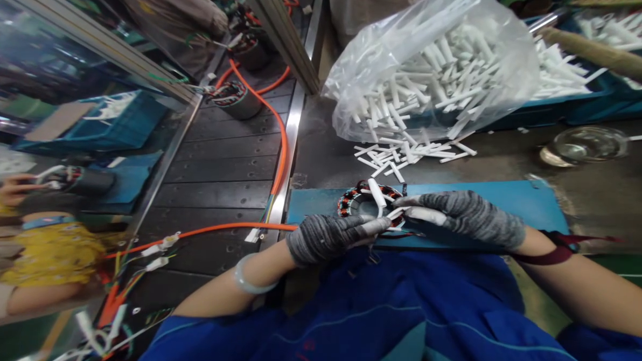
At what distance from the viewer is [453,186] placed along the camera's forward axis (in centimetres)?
30.2

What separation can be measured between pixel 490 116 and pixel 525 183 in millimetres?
187

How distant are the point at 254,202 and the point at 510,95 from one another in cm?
56.8

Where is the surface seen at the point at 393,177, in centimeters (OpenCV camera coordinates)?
(16.4, -0.7, 36.1)

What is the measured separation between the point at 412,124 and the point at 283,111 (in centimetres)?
43.4

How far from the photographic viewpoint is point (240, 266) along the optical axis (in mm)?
268

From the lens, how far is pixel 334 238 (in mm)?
214

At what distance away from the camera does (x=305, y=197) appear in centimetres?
41.5

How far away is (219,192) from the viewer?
0.535 metres

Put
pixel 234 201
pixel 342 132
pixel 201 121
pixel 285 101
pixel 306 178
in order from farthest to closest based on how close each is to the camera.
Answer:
pixel 201 121, pixel 285 101, pixel 234 201, pixel 306 178, pixel 342 132

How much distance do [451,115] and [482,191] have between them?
7.85 inches

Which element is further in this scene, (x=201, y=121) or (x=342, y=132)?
(x=201, y=121)

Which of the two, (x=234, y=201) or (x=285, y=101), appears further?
(x=285, y=101)

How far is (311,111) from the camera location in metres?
0.545

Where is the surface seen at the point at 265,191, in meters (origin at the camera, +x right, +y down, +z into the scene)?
(-0.143, 0.041, 0.478)

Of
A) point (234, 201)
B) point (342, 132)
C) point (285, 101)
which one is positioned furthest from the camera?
point (285, 101)

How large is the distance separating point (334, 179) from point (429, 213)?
0.826 feet

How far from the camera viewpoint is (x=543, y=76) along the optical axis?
246mm

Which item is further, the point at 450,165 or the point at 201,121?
the point at 201,121

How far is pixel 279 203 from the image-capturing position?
442 millimetres

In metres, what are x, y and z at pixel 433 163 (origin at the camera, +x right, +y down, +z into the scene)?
(0.250, -0.050, 0.341)

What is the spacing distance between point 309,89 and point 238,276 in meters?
0.630

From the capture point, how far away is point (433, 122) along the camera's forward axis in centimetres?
29.6
